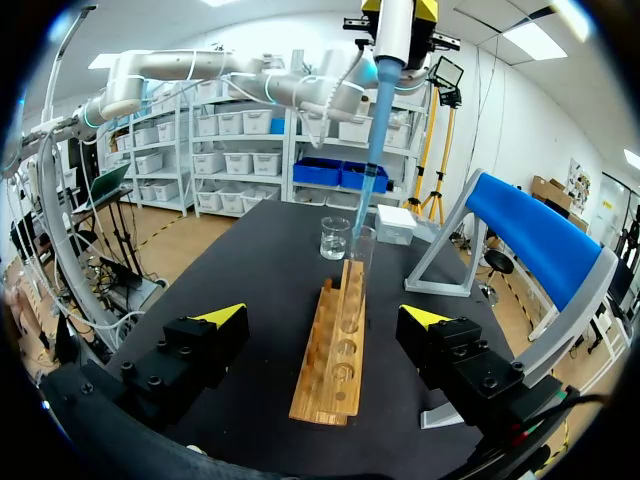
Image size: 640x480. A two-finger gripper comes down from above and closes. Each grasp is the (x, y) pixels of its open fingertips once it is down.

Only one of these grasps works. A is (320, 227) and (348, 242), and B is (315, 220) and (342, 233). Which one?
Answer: A

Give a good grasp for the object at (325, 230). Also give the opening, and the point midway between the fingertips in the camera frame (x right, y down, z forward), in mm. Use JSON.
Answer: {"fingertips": [[316, 232], [352, 236]], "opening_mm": 84, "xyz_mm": [23, 1, 485]}

